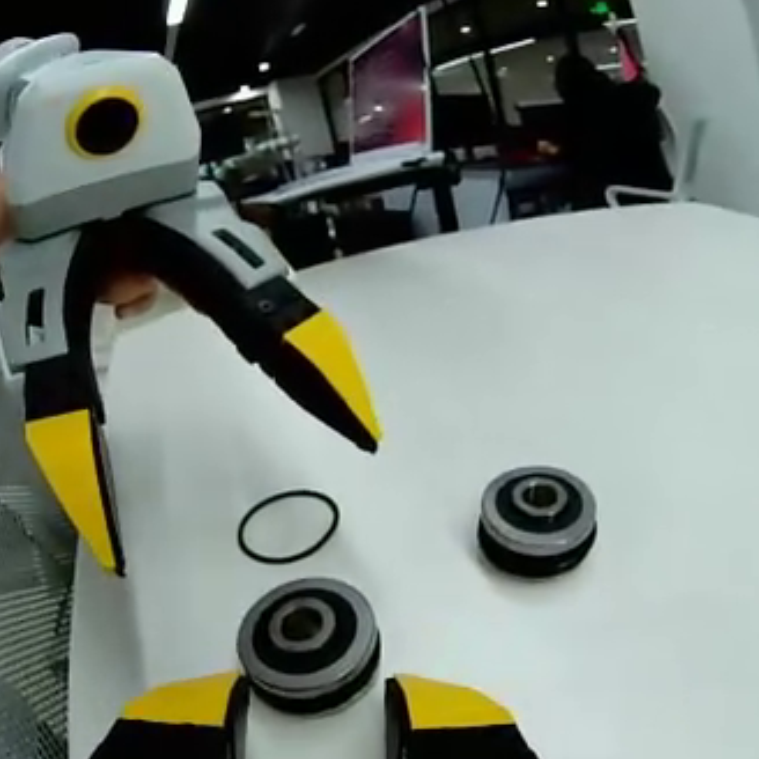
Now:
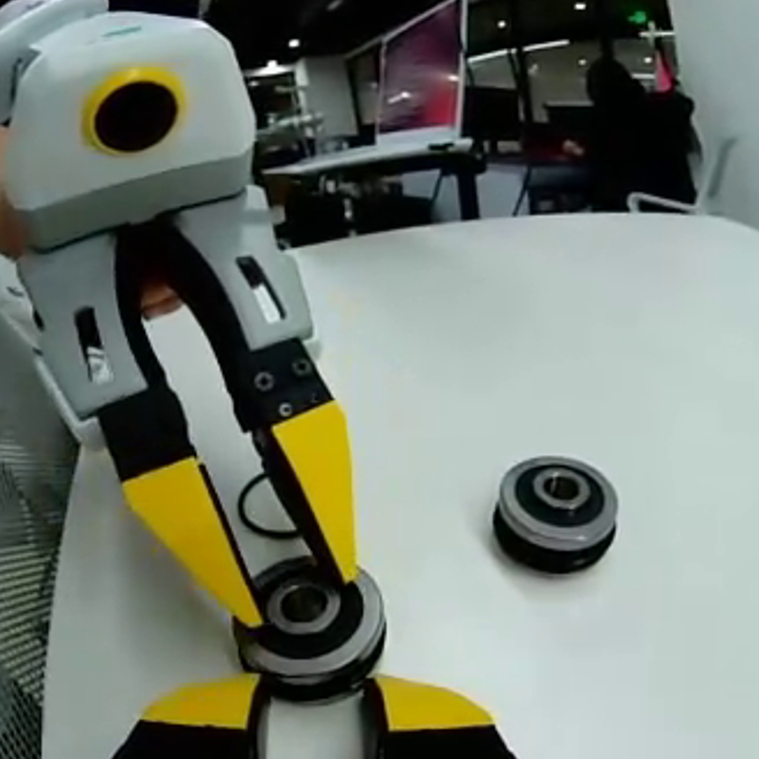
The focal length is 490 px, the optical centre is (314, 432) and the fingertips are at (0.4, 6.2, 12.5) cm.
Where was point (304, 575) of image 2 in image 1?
[301, 596]
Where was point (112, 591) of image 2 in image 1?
[127, 624]
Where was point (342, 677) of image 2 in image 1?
[342, 689]
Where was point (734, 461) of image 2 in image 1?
[716, 450]
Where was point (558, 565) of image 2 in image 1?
[541, 570]
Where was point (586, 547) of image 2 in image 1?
[567, 550]
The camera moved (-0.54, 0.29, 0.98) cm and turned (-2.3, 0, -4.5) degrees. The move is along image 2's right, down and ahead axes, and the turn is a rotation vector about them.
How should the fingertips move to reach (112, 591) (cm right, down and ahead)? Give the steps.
Match in image 1: (127, 624)
Lens distortion: too large to triangulate
Depth by eye ≈ 16.2 cm
Right of the camera ≈ -7.4 cm
Down from the camera ≈ 5.8 cm
From the fingertips = (right, down, depth) - fingertips = (-7.4, 5.8, 16.2) - (0.4, 6.2, 12.5) = (-7.8, -0.4, 3.7) cm
Would closing now pinch that exact spot? no
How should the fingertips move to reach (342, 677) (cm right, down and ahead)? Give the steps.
Match in image 1: (342, 689)
Lens distortion: too large to triangulate
Depth by eye ≈ 11.4 cm
Right of the camera ≈ 0.7 cm
Down from the camera ≈ 6.3 cm
From the fingertips = (right, down, depth) - fingertips = (0.7, 6.3, 11.4) - (0.4, 6.2, 12.5) = (0.3, 0.1, -1.1) cm
Would closing now pinch that exact spot? yes
